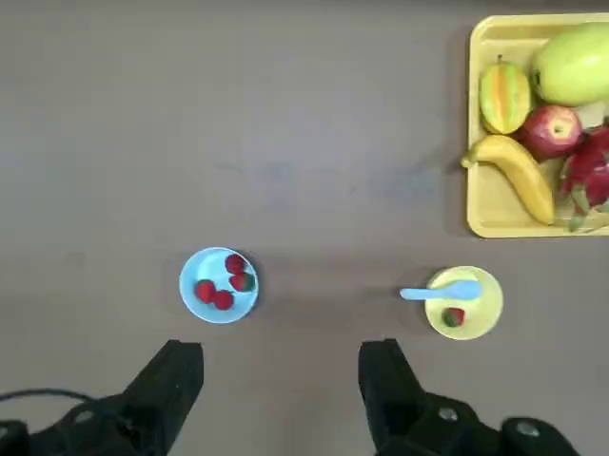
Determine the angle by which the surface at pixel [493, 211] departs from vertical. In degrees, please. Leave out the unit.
88
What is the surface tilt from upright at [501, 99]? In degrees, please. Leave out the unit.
56
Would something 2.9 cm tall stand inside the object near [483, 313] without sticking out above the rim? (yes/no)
yes
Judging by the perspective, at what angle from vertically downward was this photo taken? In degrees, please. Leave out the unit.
5
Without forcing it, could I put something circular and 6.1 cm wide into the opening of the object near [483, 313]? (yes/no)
yes
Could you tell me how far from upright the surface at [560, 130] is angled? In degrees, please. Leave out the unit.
83
